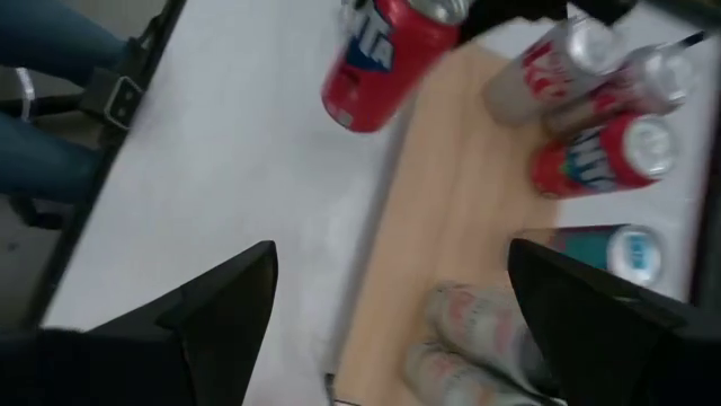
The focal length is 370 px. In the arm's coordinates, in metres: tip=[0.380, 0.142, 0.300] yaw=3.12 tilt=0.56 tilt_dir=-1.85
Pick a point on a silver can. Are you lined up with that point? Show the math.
Silver can: at (649, 88)
Spot straight below the gripper: (323, 269)
Offset right in the picture ~ 0.263 m
Offset up in the picture ~ 0.151 m
Picture right, in the arm's axes = (cos(yaw), sin(yaw)) = (cos(3.12), sin(3.12)) = (-1.000, 0.022)
Picture up, in the arm's axes = (-sin(yaw), cos(yaw)) = (-0.022, -1.000)
Move = offset right * picture right + offset up * picture up = 0.263 * (-1.000, 0.022) + 0.151 * (-0.022, -1.000) = (-0.266, -0.145) m
Goal = tip + move = (0.380, 0.142) + (-0.266, -0.145) = (0.114, -0.003) m
Length of the move = sqrt((-0.266)**2 + (-0.145)**2) = 0.303 m
Lined up (within 0.02 m)? 0.303 >= 0.02, so no
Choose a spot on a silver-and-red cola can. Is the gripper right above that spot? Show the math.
Silver-and-red cola can: at (571, 60)
Spot straight below the gripper: (323, 269)
Offset right in the picture ~ 0.188 m
Offset up in the picture ~ 0.168 m
Picture right, in the arm's axes = (cos(yaw), sin(yaw)) = (cos(3.12), sin(3.12)) = (-1.000, 0.022)
Picture up, in the arm's axes = (-sin(yaw), cos(yaw)) = (-0.022, -1.000)
Move = offset right * picture right + offset up * picture up = 0.188 * (-1.000, 0.022) + 0.168 * (-0.022, -1.000) = (-0.192, -0.164) m
Goal = tip + move = (0.380, 0.142) + (-0.192, -0.164) = (0.188, -0.022) m
Length of the move = sqrt((-0.192)**2 + (-0.164)**2) = 0.253 m
Lined up (within 0.02 m)? 0.253 >= 0.02, so no
